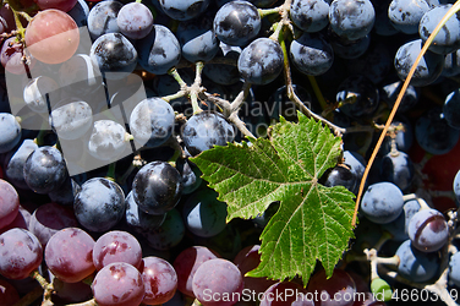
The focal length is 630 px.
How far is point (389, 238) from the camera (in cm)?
22.0
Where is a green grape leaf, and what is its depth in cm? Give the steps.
Position in the image: (294, 191)
Opposite edges: (253, 140), (330, 274)
Size in the image = √((330 - 253)² + (274 - 140)²) = 155 px
Actual size ≈ 4.8 cm
Distance from the camera = focal length · actual size / size in the image = 630 · 4.8 / 155 = 19.5 cm
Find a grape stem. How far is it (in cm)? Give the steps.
Position in the image: (296, 97)
Opposite edges: (279, 37), (335, 135)
Size in the image = √((335 - 279)² + (135 - 37)²) = 113 px
Actual size ≈ 3.6 cm
Distance from the camera = focal length · actual size / size in the image = 630 · 3.6 / 113 = 20.1 cm
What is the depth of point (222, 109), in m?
0.20
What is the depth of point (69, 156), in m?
0.21
